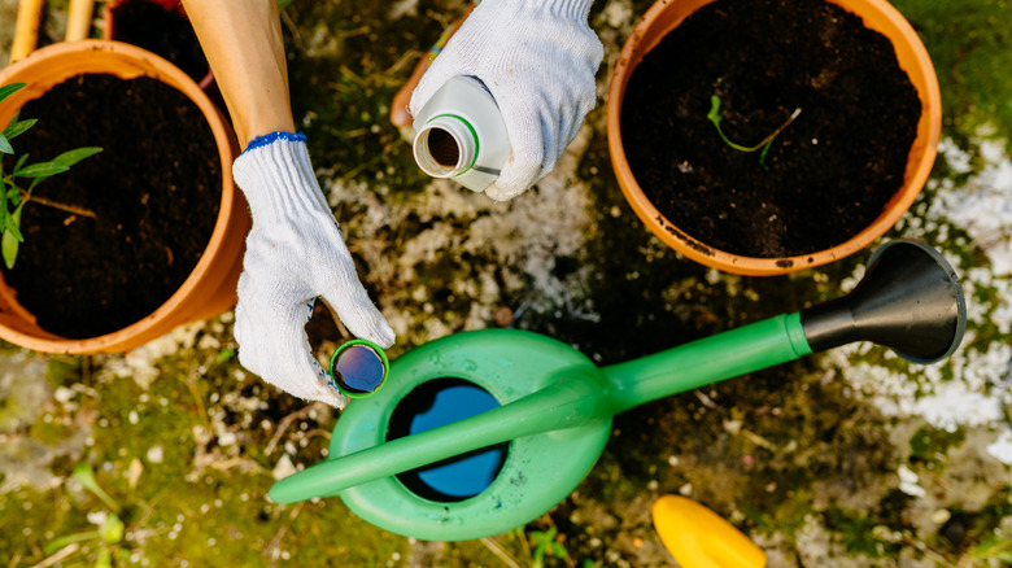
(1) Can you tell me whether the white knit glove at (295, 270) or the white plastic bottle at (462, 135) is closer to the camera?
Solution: That's the white plastic bottle.
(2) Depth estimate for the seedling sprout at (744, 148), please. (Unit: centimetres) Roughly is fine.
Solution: 62 centimetres from the camera.
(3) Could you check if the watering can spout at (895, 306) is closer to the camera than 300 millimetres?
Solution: No.
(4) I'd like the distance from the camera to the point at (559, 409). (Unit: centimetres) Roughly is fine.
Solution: Depth: 51 centimetres.
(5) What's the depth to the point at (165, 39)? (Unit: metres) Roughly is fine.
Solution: Estimated at 0.67 metres.
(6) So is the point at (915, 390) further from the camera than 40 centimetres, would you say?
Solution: Yes.
